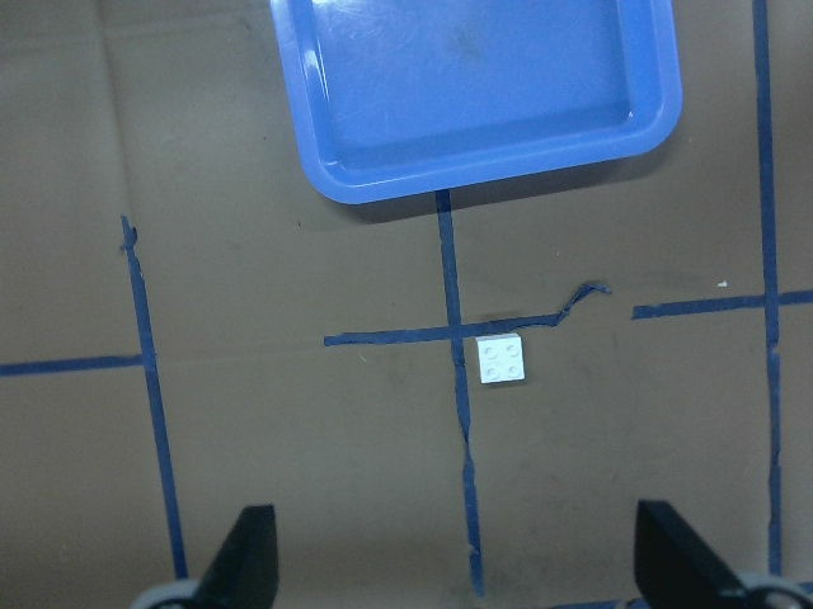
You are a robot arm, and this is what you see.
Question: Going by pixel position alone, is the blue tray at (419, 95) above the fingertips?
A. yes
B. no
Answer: A

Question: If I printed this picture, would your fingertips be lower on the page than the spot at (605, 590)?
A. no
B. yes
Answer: A

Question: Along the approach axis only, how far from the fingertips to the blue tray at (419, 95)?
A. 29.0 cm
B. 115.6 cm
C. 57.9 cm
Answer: A

